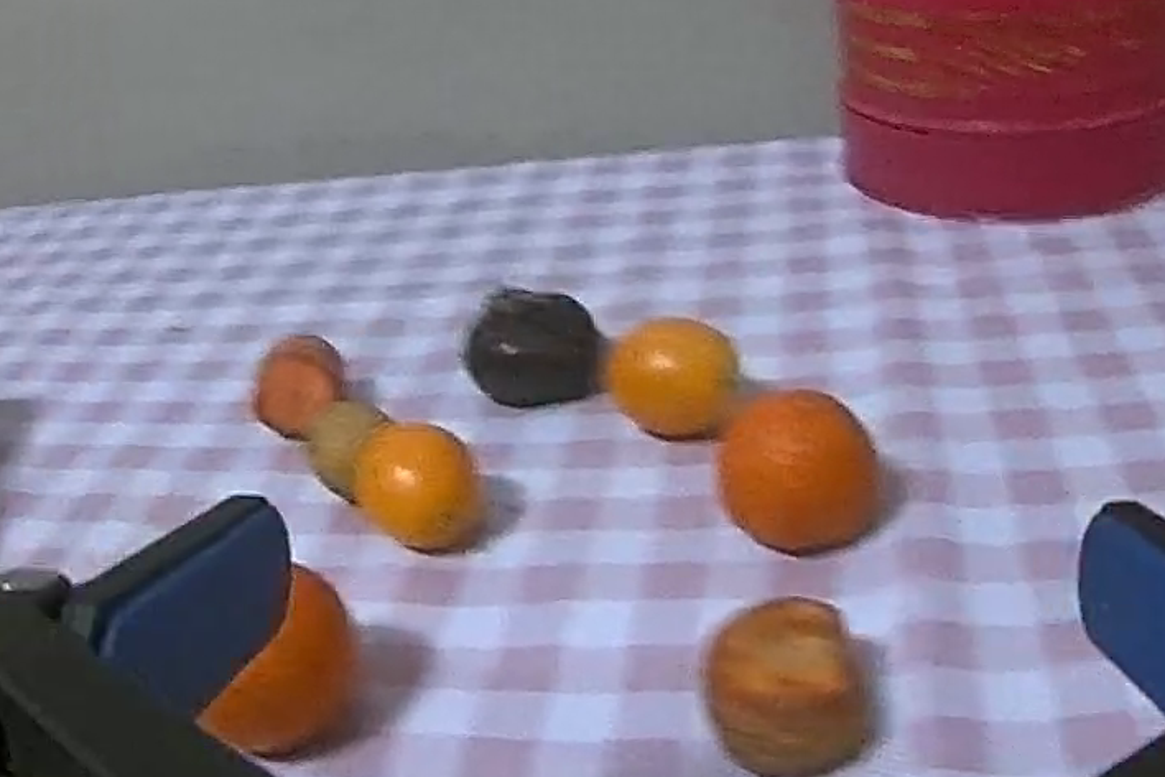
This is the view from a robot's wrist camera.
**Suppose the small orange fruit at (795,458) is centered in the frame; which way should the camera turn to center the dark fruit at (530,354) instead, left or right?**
left

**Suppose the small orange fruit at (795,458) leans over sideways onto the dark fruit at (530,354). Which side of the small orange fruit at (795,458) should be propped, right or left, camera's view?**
left

